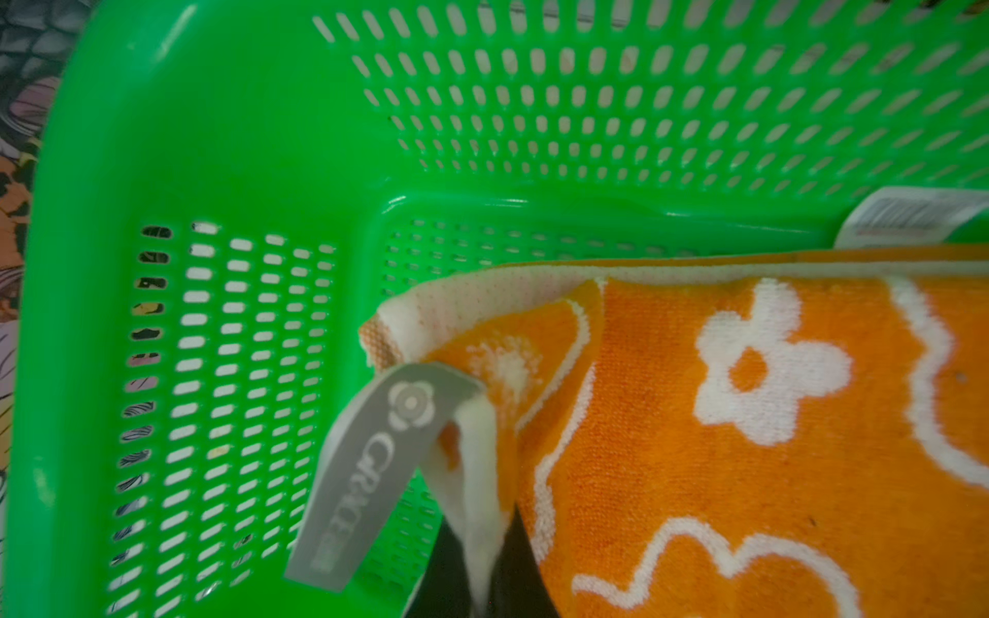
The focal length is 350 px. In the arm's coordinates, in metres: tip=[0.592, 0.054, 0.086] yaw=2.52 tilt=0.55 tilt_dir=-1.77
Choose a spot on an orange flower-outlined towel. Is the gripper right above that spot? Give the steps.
Orange flower-outlined towel: pixel (726, 430)
Where the gripper would land: (504, 442)
Error right in the picture ≈ 0.075 m
Error up in the picture ≈ 0.011 m
Picture right, in the arm's axes = (cos(yaw), sin(yaw)) = (cos(2.52), sin(2.52)) = (-0.813, 0.582)
Picture up, in the arm's axes = (-sin(yaw), cos(yaw)) = (-0.582, -0.813)
Move = error right · picture right + error up · picture up = 0.075 · (-0.813, 0.582) + 0.011 · (-0.582, -0.813) = (-0.067, 0.035) m
Target = tip + move = (0.592, 0.054) + (-0.067, 0.035) = (0.525, 0.089) m
Length of the move = √((-0.067)² + 0.035²) = 0.076 m
Lined up (within 0.02 m)? 0.076 ≥ 0.02, so no
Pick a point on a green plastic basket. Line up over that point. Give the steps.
Green plastic basket: pixel (296, 157)
Where the gripper would land: (504, 442)
Error right in the picture ≈ -0.068 m
Error up in the picture ≈ 0.098 m
Picture right, in the arm's axes = (cos(yaw), sin(yaw)) = (cos(2.52), sin(2.52)) = (-0.813, 0.582)
Picture up, in the arm's axes = (-sin(yaw), cos(yaw)) = (-0.582, -0.813)
Move = error right · picture right + error up · picture up = -0.068 · (-0.813, 0.582) + 0.098 · (-0.582, -0.813) = (-0.002, -0.119) m
Target = tip + move = (0.592, 0.054) + (-0.002, -0.119) = (0.590, -0.065) m
Length of the move = √((-0.002)² + (-0.119)²) = 0.119 m
Lined up already (within 0.02 m)? 0.119 ≥ 0.02, so no
